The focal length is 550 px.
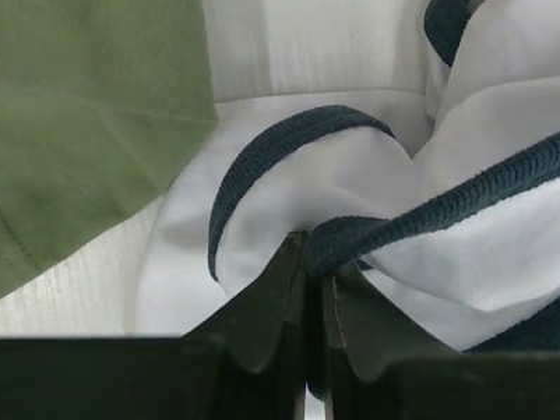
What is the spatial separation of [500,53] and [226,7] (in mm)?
93

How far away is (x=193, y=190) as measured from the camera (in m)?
0.182

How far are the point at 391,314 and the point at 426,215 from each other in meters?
0.022

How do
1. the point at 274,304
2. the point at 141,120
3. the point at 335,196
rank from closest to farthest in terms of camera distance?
1. the point at 274,304
2. the point at 335,196
3. the point at 141,120

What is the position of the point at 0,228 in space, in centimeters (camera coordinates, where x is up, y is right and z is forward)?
(-0.6, -9.6, 19.2)

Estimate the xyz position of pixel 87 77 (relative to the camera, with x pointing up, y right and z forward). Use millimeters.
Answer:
(35, -51, 144)

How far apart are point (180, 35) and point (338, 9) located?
0.070 m

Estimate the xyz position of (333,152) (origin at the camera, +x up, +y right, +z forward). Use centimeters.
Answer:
(1.5, 1.4, 14.3)

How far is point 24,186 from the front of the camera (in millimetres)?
192

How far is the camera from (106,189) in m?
0.190

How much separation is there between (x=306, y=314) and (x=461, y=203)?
3.8cm

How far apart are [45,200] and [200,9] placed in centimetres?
9.1

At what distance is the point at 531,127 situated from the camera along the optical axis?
133 mm

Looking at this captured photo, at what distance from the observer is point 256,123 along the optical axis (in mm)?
182

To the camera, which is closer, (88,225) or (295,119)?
(295,119)

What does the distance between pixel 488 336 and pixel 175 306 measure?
0.104 metres

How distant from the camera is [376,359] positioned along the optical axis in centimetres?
7.0

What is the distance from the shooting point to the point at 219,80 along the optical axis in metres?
0.192

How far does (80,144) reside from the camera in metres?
0.179

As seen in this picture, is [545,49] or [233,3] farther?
[233,3]

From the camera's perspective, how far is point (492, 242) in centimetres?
12.8

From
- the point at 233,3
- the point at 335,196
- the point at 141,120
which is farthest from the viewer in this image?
the point at 233,3
